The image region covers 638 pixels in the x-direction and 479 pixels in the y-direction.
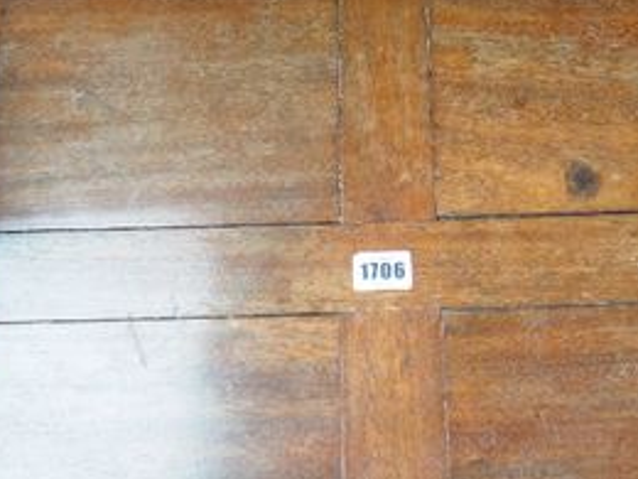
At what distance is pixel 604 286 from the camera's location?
0.86 meters

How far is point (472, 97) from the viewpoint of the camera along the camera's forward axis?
3.03 feet

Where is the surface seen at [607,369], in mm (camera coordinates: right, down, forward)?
(212, 96, 830)

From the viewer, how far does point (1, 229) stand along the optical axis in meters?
0.91

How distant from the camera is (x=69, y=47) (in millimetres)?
969

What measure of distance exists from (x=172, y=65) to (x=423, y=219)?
247 mm

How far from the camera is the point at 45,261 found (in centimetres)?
89

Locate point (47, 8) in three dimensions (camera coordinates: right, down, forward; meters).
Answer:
(-0.23, -0.19, 0.98)

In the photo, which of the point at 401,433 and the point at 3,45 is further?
the point at 3,45

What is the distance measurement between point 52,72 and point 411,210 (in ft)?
1.05

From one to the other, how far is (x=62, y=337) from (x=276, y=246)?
0.57 feet

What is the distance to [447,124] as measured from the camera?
0.92m

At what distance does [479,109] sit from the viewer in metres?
0.92

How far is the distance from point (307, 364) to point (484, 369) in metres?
0.13

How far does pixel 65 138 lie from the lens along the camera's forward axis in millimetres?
937

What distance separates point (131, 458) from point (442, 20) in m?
0.43

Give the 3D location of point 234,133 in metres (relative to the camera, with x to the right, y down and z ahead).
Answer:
(-0.07, -0.08, 0.93)

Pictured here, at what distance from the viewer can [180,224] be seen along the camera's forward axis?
901mm

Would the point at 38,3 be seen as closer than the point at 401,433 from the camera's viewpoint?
No

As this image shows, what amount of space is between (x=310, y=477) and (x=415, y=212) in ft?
0.72
